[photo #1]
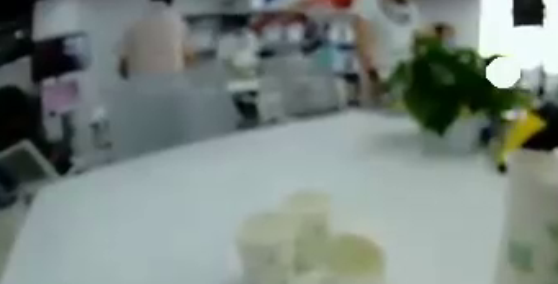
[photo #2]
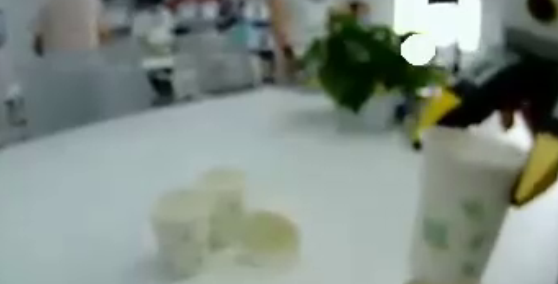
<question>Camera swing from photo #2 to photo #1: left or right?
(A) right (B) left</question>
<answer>(B) left</answer>
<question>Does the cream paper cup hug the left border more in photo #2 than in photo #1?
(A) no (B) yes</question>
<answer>(B) yes</answer>
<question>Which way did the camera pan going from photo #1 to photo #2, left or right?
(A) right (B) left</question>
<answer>(A) right</answer>
